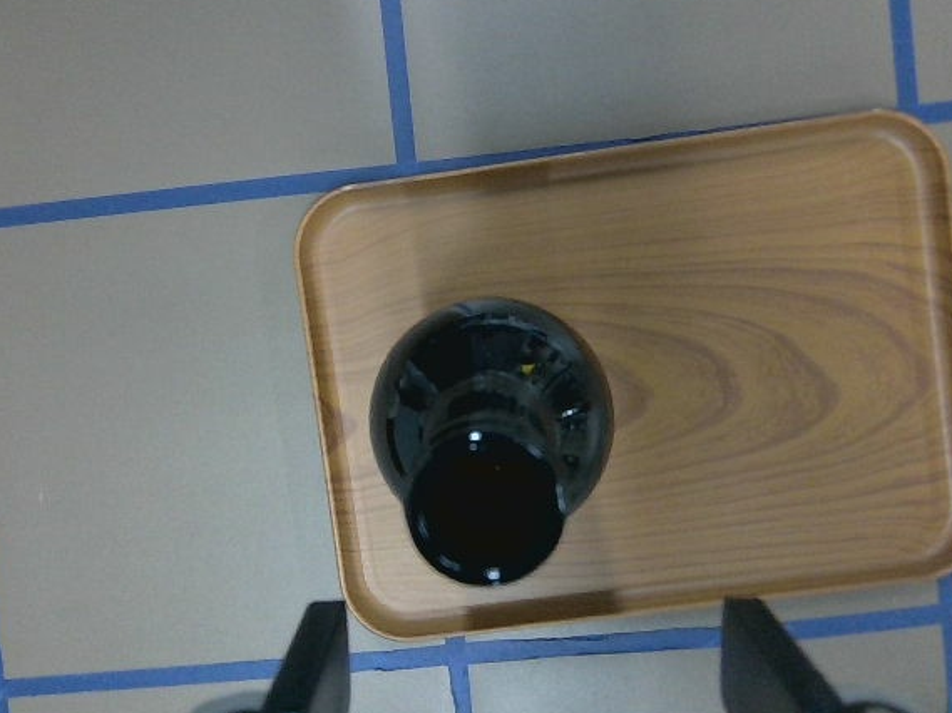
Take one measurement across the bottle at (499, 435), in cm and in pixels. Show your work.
Actual size ~ 7.8 cm
Opposite edges: (390, 486), (607, 385)
Apparent size = sqrt((607 - 390)**2 + (486 - 385)**2) = 239 px
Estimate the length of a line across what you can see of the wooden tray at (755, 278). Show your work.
Actual size ~ 22.5 cm
Opposite edges: (613, 149), (675, 605)
Apparent size = sqrt((675 - 613)**2 + (605 - 149)**2) = 460 px
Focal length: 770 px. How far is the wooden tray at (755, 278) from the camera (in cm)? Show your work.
Depth = focal length * actual size / apparent size = 770 * 22.5 / 460 = 37.7 cm
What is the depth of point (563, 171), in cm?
37.4
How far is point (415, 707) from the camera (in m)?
0.39
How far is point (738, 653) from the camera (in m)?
0.14
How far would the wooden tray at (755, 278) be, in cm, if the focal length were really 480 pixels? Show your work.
Depth = focal length * actual size / apparent size = 480 * 22.5 / 460 = 23.5 cm
